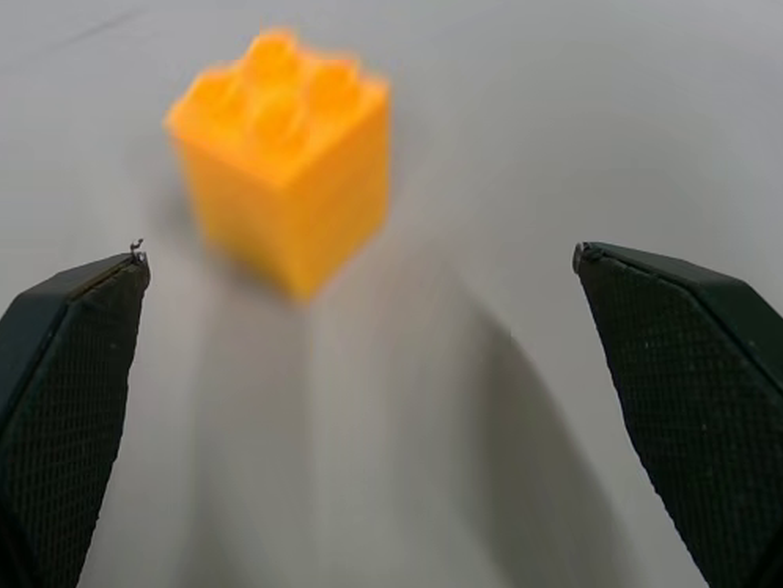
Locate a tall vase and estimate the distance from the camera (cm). no tall vase visible
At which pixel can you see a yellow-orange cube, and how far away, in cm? (x=282, y=159), 10.9 cm
